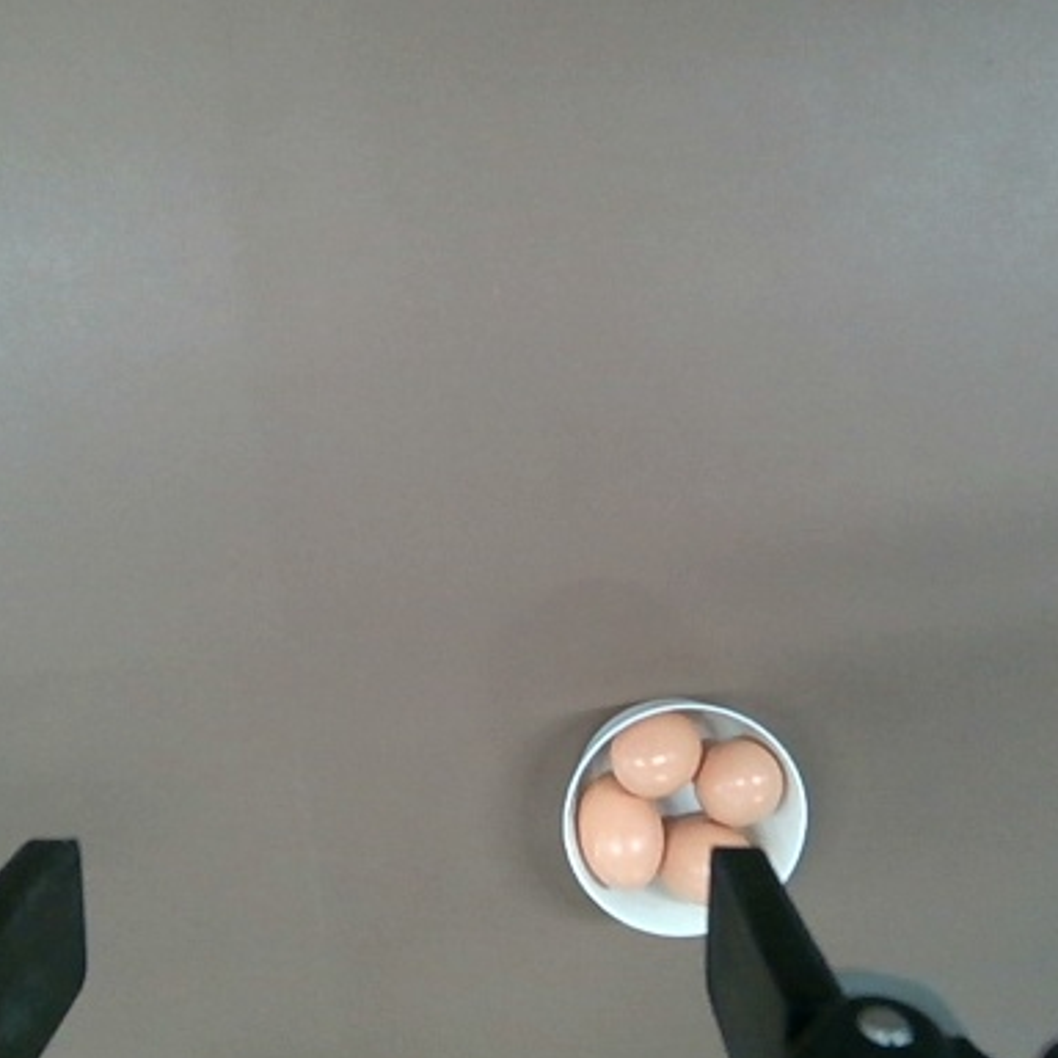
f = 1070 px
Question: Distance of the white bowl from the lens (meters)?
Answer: 0.520 meters.

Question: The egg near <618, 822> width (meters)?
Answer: 0.040 meters.

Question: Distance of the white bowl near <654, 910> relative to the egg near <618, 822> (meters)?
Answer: 0.049 meters.

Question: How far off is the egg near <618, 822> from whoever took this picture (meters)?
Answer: 0.514 meters.

